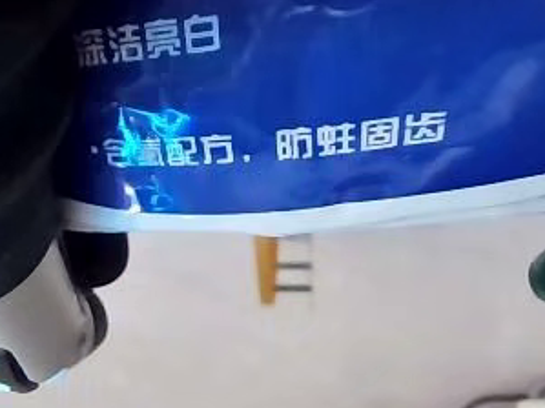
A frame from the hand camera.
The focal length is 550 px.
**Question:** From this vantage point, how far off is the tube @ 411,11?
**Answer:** approx. 2.8 in

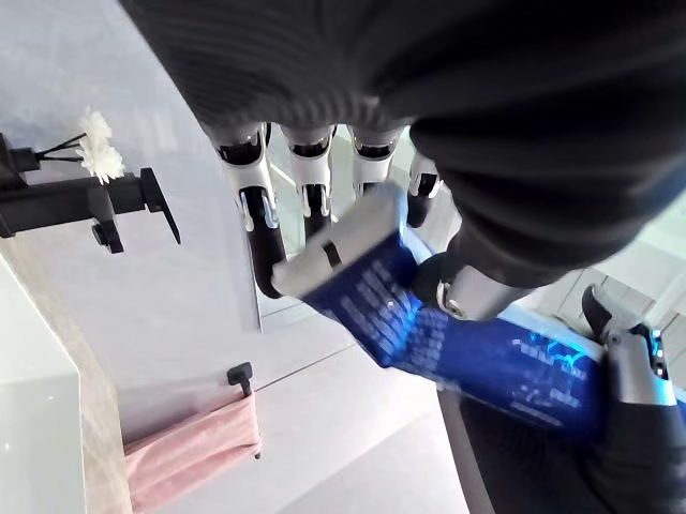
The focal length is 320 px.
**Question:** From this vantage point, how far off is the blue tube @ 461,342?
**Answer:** approx. 4.8 in

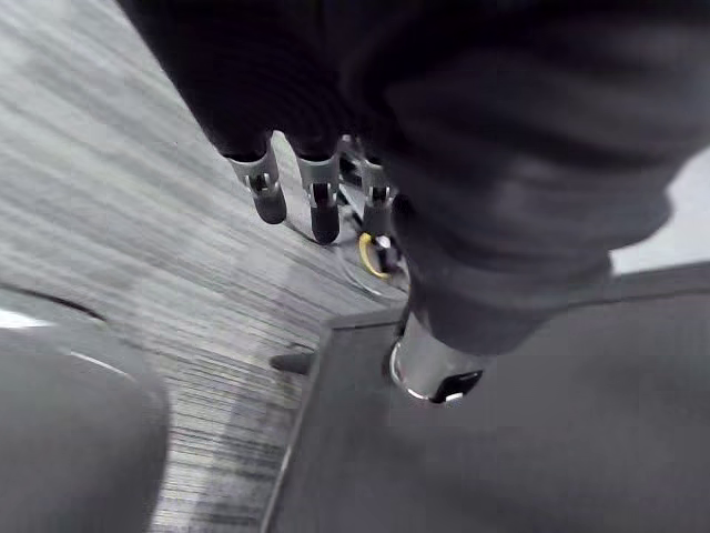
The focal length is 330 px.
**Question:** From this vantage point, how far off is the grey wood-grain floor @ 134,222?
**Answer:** approx. 20.1 in

